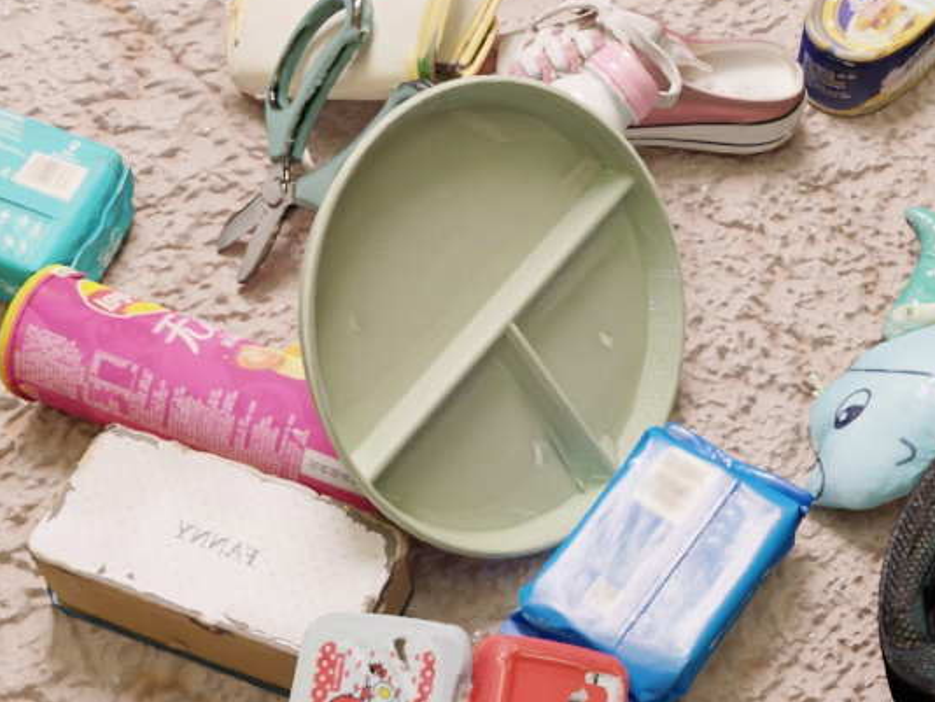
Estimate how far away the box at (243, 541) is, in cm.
77.6
